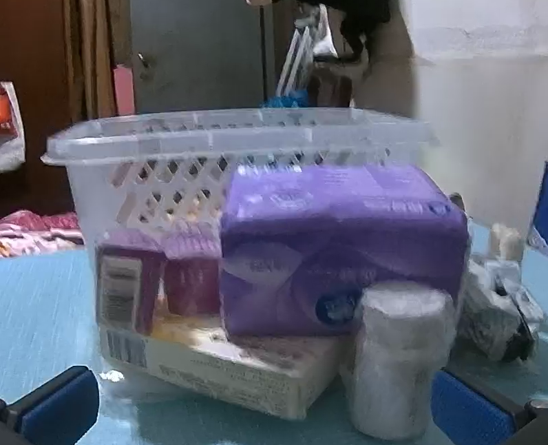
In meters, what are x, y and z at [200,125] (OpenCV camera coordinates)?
(-0.072, -0.097, 0.502)

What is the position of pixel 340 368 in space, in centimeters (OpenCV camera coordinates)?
(3.5, 7.6, 25.8)

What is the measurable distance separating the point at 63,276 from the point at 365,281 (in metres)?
0.300

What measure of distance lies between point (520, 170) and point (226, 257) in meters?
1.036

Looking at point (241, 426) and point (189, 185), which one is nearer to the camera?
point (241, 426)

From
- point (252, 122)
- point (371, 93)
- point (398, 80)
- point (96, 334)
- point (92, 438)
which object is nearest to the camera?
point (92, 438)

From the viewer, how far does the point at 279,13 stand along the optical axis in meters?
2.844

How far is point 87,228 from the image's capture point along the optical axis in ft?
1.165

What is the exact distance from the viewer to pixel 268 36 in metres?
2.916

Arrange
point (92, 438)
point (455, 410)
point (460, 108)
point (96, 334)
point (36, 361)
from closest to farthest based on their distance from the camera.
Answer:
1. point (455, 410)
2. point (92, 438)
3. point (36, 361)
4. point (96, 334)
5. point (460, 108)

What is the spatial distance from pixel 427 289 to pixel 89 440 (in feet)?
0.602

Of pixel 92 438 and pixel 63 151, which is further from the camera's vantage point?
pixel 63 151

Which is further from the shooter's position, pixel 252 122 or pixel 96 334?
pixel 252 122

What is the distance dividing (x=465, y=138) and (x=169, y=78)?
76.93 inches

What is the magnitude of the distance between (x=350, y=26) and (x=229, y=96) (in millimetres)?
1474

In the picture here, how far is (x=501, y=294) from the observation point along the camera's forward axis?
11.76 inches

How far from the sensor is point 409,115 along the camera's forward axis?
4.975 feet

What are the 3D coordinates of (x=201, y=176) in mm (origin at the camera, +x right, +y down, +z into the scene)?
(-49, -31, 342)

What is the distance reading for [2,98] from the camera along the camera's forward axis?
2.204m

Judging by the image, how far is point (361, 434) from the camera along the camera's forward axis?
240 millimetres

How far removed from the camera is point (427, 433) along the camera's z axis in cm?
23.6

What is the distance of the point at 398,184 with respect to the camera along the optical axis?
273 millimetres

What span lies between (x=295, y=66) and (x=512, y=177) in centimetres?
121.9
